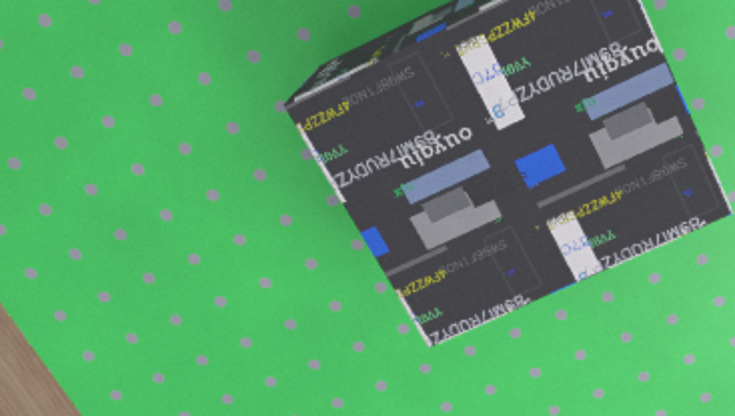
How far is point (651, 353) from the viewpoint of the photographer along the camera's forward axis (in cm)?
41.9

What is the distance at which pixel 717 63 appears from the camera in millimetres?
365

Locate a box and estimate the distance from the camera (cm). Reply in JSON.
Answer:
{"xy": [511, 141], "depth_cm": 32.4}

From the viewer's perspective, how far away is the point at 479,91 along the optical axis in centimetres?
32.0

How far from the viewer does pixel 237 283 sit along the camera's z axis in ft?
1.435

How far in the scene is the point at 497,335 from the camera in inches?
16.84
